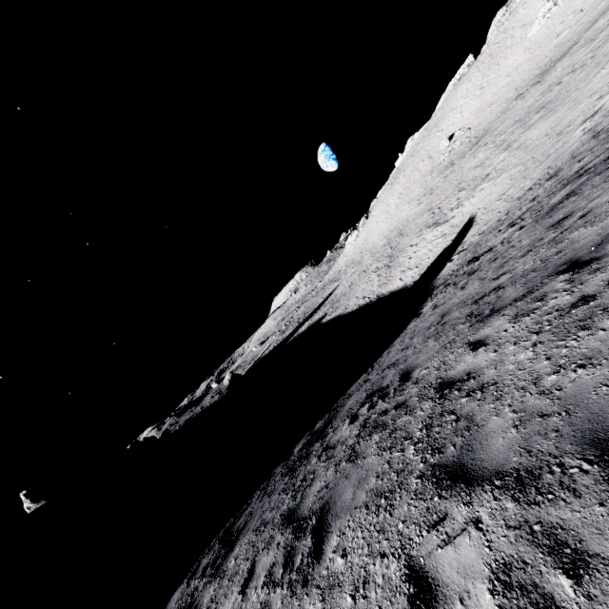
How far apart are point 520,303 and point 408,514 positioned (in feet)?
13.7

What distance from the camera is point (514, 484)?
2.62 m

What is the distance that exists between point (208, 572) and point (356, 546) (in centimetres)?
573

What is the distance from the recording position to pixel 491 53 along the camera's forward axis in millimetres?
57688

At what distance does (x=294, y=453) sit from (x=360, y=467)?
622 cm

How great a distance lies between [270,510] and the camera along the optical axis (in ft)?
24.2

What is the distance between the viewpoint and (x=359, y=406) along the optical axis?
29.7 ft

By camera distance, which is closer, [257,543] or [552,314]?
[552,314]

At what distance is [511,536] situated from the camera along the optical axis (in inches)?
91.4

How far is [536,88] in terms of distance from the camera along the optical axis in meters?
36.9

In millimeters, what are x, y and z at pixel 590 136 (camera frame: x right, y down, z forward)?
(13646, -8015, 14531)

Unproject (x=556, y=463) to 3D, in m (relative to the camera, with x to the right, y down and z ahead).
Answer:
(2.04, 1.29, 2.47)

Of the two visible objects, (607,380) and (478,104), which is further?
(478,104)

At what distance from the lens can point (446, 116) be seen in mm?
63812

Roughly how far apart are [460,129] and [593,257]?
6516 cm

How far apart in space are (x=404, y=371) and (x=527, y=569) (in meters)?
6.25

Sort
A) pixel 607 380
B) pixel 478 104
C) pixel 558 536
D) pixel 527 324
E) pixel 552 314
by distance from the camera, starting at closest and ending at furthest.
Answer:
pixel 558 536
pixel 607 380
pixel 552 314
pixel 527 324
pixel 478 104

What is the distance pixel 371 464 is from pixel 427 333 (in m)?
6.25

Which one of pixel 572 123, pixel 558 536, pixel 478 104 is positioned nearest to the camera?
pixel 558 536

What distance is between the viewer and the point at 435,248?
33.1 metres

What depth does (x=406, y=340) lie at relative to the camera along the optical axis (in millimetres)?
13070

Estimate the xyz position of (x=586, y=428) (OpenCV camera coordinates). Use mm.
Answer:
(2335, 1027, 2520)

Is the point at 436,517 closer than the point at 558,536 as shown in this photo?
No
